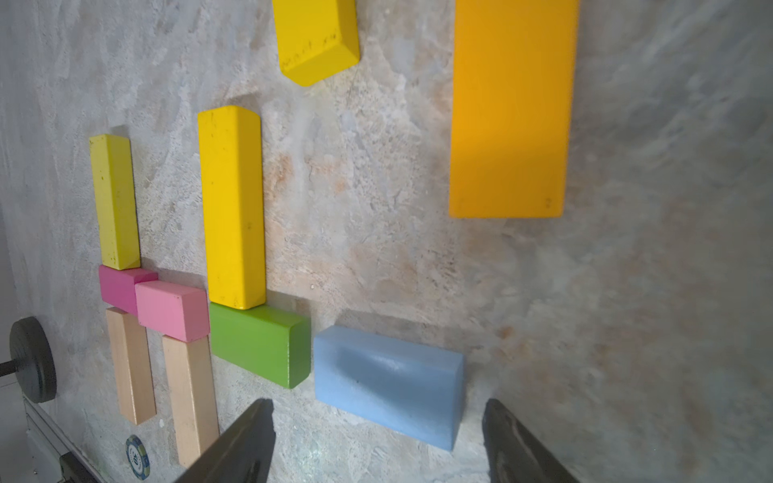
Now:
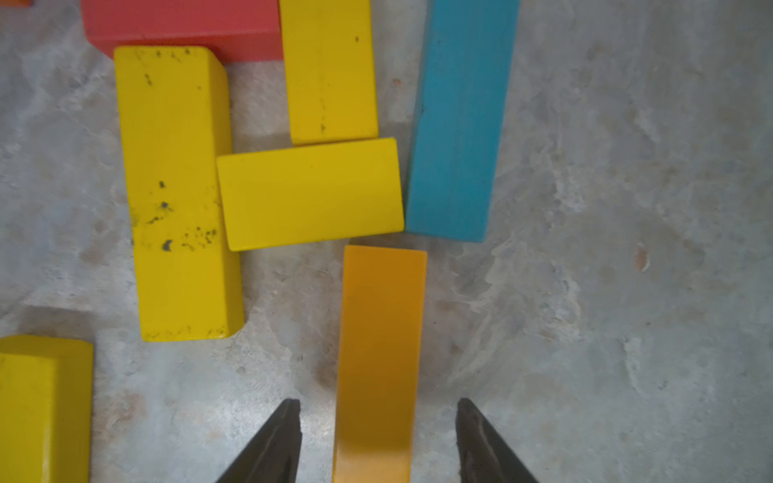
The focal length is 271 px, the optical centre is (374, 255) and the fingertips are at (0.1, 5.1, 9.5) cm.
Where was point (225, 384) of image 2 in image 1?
[347, 132]
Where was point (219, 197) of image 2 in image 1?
out of view
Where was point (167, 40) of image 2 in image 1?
out of view
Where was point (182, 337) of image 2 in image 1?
[306, 56]
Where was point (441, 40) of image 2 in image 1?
out of view
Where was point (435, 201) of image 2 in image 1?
out of view
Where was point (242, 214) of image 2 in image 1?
out of view
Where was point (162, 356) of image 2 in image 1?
[301, 116]
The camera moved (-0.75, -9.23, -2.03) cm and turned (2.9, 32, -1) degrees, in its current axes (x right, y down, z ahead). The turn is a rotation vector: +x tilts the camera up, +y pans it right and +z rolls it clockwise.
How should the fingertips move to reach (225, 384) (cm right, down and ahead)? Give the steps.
In image 1: (347, 132)
Lens distortion: small
Without the rotation = (347, 132) rotated by (-2.9, -32, 1) degrees = (171, 118)
Parallax in y = 118 - 384 = -266 px
Pixels from centre = 118 - 255 = -137 px
Depth = (focal length × move down - pixels from centre × move ahead) / parallax = (271 × (-9.23) - (-137) × (-2.03)) / (-266) = (-2501.33 - 278.11) / (-266) = -2779.44 / (-266) = 10.4 cm
Right of the camera ≈ -5.7 cm
Down from the camera ≈ 4.6 cm
Offset = (right, down, depth) - fingertips = (-5.7, 4.6, 10.4) - (0.1, 5.1, 9.5) = (-5.8, -0.5, 0.9) cm
Between the fingers? no
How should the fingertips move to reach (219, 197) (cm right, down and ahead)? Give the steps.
In image 1: out of view, so can't triangulate
Estimated depth ≈ 9.5 cm
Right of the camera = (x - centre x) × depth / focal length = (219 - 374) × 9.5 / 271 = -5.4 cm
Down from the camera = (y - centre y) × depth / focal length = (197 - 255) × 9.5 / 271 = -2.0 cm
Offset = (right, down, depth) - fingertips = (-5.4, -2.0, 9.5) - (0.1, 5.1, 9.5) = (-5.5, -7.1, 0.0) cm
Between the fingers? no
